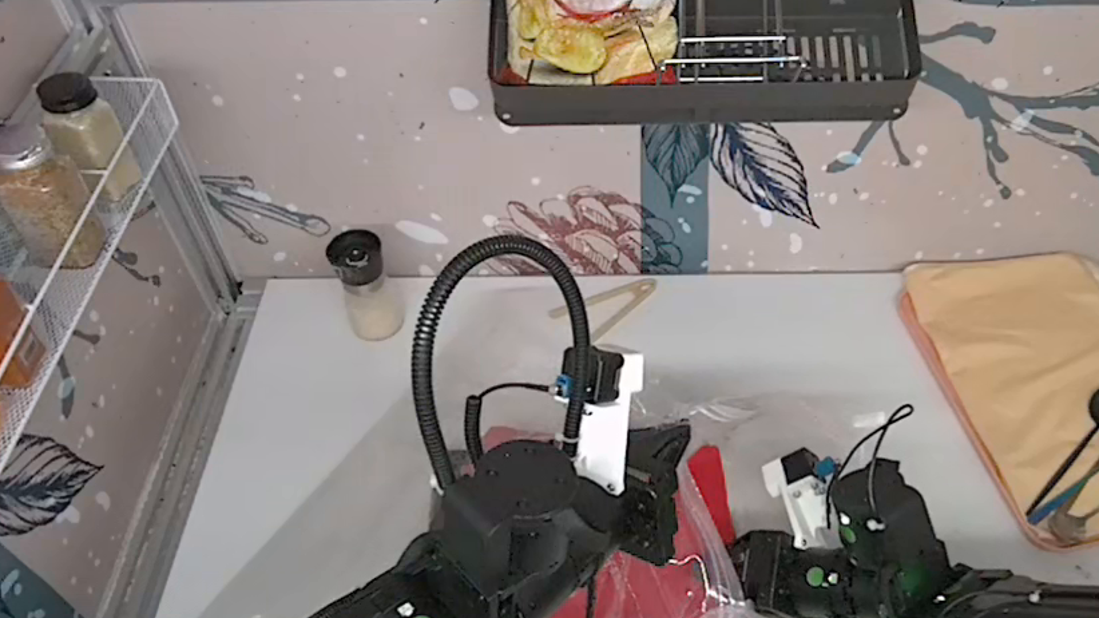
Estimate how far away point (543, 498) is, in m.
0.526
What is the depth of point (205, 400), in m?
1.161
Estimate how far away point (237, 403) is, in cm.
112.9
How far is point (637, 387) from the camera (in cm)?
62.3
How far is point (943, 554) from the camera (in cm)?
73.9
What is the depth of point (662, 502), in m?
0.616
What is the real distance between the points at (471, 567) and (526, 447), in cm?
7.2
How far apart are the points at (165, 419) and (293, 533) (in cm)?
31.9
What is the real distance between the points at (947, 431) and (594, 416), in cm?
61.4
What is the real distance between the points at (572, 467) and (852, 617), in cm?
34.9
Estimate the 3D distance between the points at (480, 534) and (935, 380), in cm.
75.9
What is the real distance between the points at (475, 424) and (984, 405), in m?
0.688
